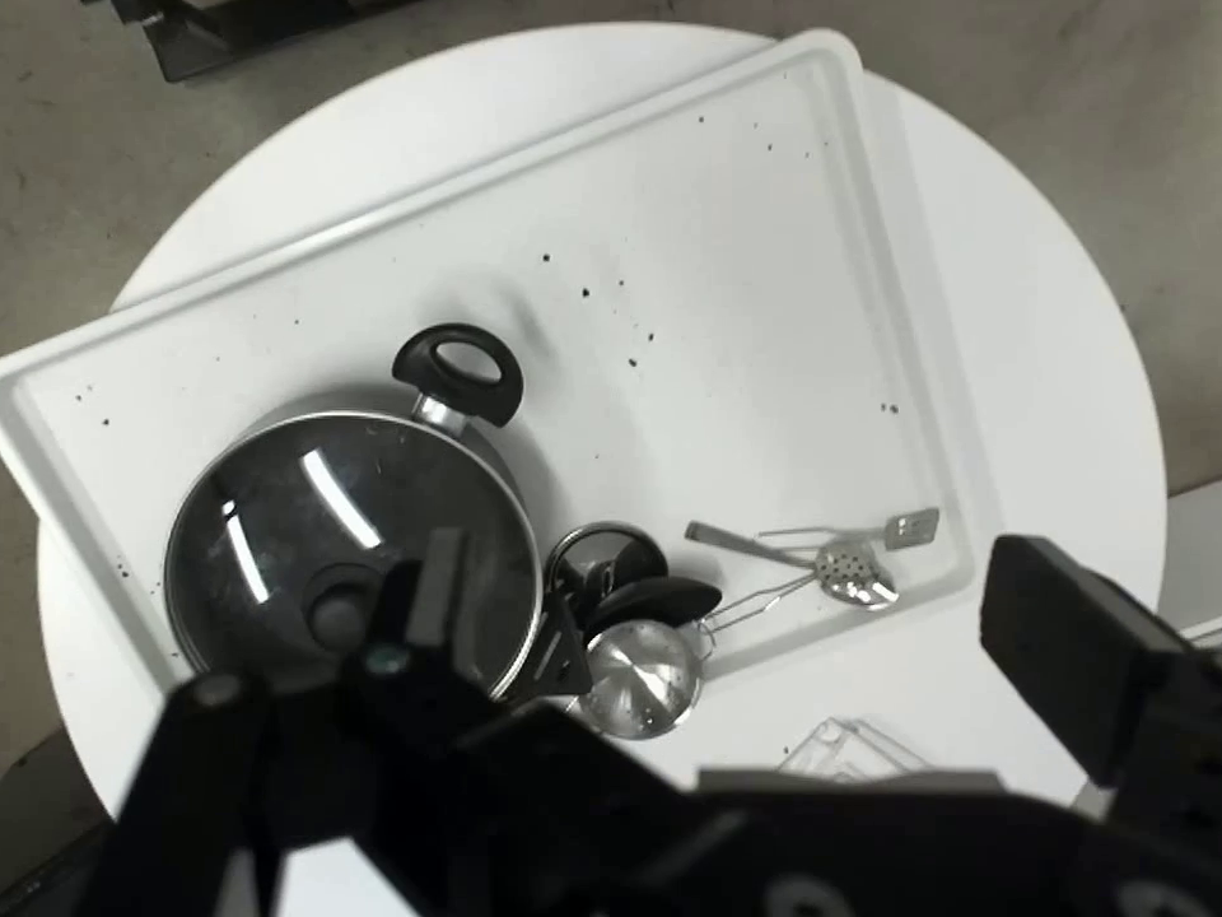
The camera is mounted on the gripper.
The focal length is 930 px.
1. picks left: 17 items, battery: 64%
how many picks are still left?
There are 17 items left to pick.
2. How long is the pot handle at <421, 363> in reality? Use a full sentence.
The actual length of the pot handle at <421, 363> is close to 7.8 cm.
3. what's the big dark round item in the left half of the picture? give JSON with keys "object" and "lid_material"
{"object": "pot with a lid", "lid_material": "glass-like, see-through"}
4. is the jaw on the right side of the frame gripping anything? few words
no, nothing visible
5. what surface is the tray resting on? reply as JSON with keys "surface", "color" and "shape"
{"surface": "table", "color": "white", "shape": "round"}
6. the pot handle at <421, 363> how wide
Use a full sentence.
Edge to edge, the pot handle at <421, 363> spans 5.5 cm.
